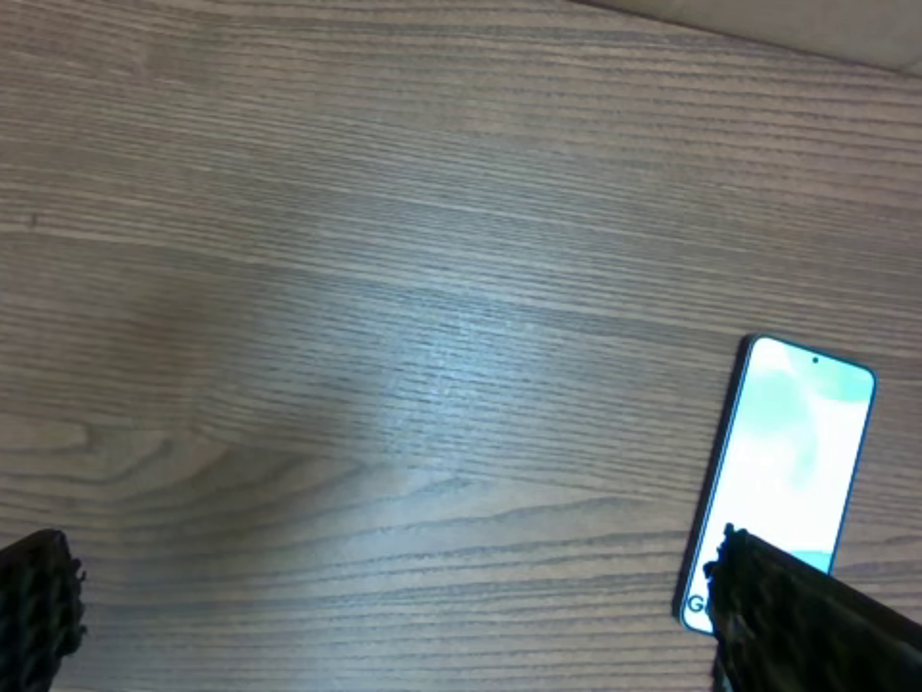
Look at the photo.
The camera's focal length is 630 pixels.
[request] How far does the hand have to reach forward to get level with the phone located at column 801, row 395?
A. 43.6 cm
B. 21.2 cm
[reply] B
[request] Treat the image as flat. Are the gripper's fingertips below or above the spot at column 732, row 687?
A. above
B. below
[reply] A
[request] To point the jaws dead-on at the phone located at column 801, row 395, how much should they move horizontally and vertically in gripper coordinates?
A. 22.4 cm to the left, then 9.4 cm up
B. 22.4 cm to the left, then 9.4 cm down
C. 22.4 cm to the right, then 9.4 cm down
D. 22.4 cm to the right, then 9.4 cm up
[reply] C
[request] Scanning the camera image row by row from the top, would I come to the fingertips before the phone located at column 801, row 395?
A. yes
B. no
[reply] B
